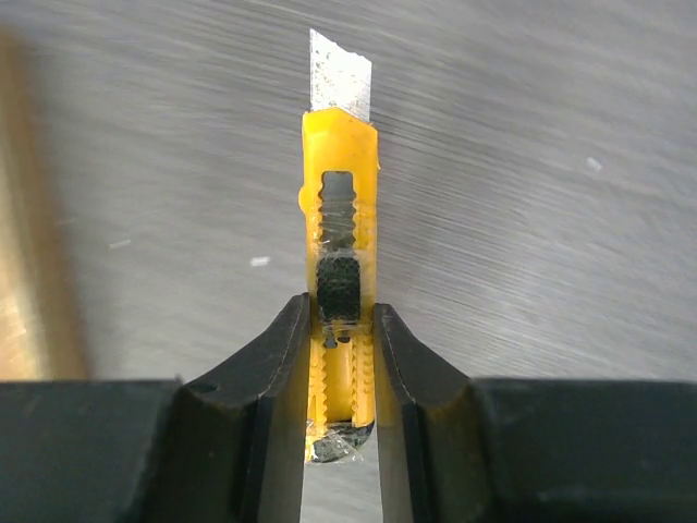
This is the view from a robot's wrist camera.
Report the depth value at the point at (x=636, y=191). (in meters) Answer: 0.198 meters
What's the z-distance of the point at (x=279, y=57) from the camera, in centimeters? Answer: 21.0 centimeters
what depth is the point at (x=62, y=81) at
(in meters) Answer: 0.224 meters
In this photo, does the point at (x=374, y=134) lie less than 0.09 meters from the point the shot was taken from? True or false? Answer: False
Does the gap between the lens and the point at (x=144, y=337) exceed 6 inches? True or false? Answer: True
